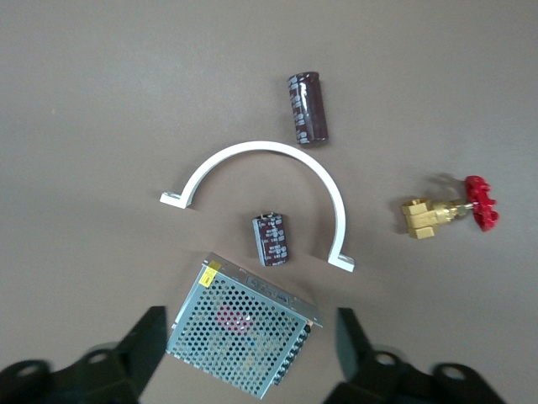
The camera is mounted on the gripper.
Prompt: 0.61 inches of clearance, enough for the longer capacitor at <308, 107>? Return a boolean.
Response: false

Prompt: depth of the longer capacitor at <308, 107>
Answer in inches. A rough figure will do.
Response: 11 inches

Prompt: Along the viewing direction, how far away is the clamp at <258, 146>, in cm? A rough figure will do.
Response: 30 centimeters

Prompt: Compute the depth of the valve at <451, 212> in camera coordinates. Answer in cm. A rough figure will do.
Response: 30 centimeters

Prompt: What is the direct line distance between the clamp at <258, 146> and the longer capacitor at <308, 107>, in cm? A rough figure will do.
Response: 6 centimeters

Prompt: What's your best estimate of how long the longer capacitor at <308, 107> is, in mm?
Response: 64 millimeters

